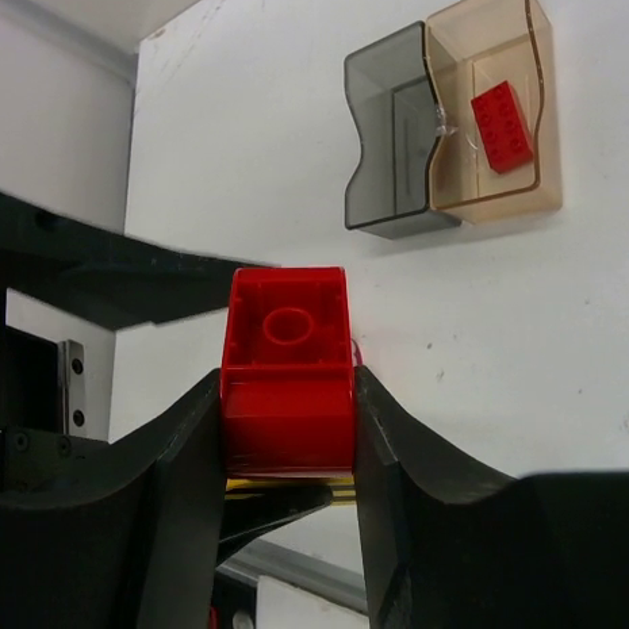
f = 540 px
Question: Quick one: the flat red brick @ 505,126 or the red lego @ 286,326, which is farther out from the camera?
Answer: the flat red brick

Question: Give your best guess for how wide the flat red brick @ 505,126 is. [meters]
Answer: Roughly 0.033 meters.

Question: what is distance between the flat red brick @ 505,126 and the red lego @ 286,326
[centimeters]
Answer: Straight line: 33.9 centimeters.

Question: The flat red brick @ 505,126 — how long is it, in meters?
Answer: It's 0.066 meters long.

